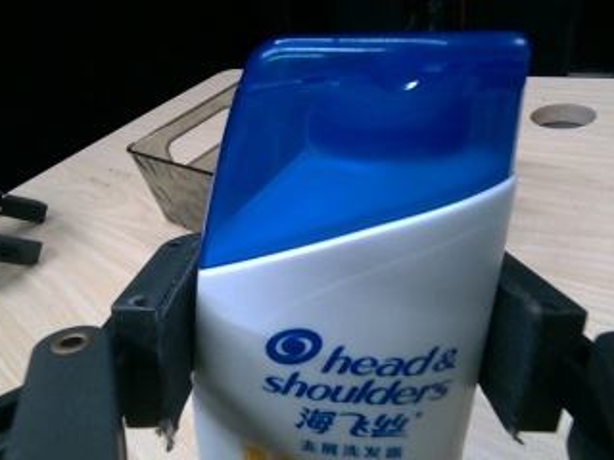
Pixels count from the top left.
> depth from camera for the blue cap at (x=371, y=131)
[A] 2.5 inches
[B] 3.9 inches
A
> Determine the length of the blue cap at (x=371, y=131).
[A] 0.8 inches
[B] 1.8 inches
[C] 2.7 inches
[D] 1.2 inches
B
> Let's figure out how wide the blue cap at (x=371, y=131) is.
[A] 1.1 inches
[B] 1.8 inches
A
